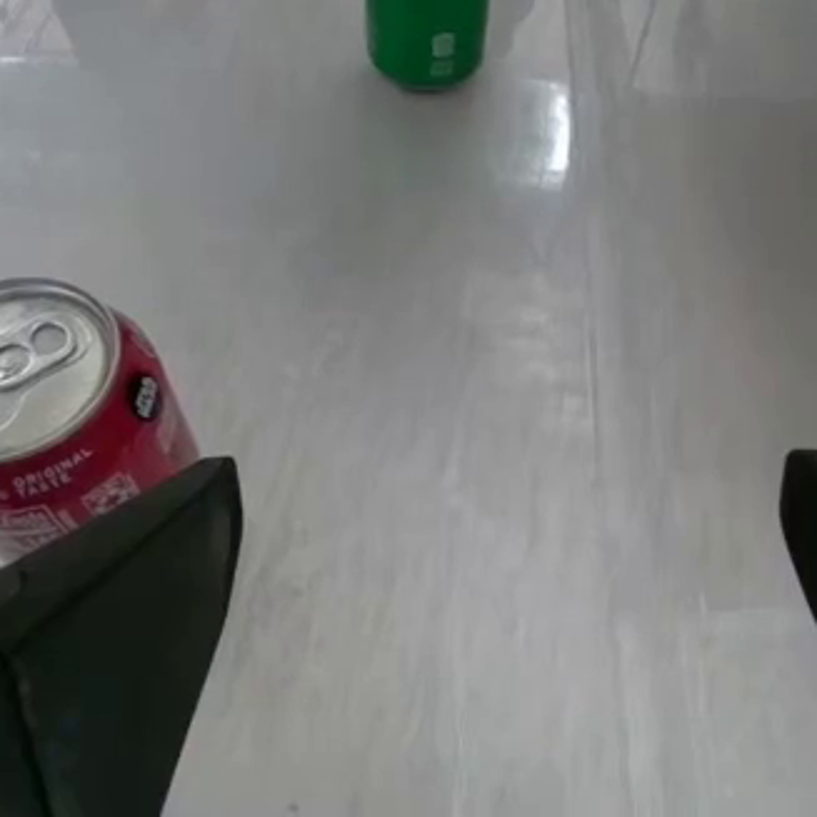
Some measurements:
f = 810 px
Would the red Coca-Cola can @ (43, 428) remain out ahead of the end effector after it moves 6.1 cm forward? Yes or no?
Yes.

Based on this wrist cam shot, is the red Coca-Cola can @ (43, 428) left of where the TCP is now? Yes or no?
Yes.

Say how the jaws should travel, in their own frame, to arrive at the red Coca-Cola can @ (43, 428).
10.3 cm to the left, 2.4 cm down and 7.8 cm forward.

